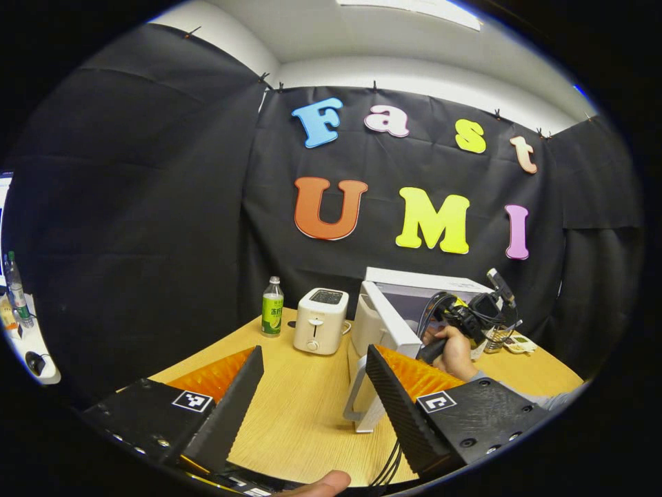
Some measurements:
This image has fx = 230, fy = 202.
**Question:** Checking: how far is the surface at x=394, y=176 from my camera right now?
Options: 95.5 centimetres | 139.6 centimetres
**Answer:** 95.5 centimetres

**Question:** what's the real distance the surface at x=429, y=172 to the surface at x=416, y=163
Options: 4.3 centimetres | 16.8 centimetres | 33.3 centimetres | 8.5 centimetres
**Answer:** 8.5 centimetres

**Question:** Guess how far the surface at x=169, y=201 is from the lens.
Options: 297.3 centimetres | 107.8 centimetres | 64.9 centimetres | 179.0 centimetres
**Answer:** 64.9 centimetres

**Question:** distance from camera to the surface at x=393, y=324?
Options: 47.6 centimetres | 28.4 centimetres
**Answer:** 28.4 centimetres

